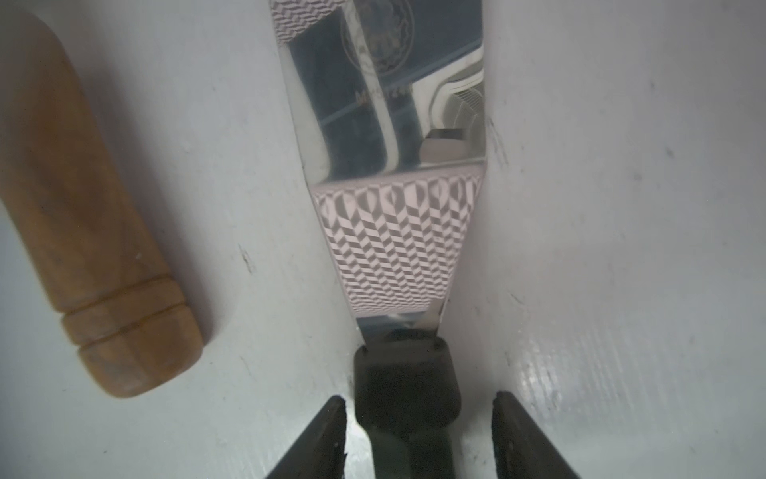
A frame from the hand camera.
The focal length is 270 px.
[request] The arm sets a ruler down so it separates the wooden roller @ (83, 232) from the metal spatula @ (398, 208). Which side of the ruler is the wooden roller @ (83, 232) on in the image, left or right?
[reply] Left
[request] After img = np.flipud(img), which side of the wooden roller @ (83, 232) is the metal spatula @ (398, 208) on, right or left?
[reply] Right
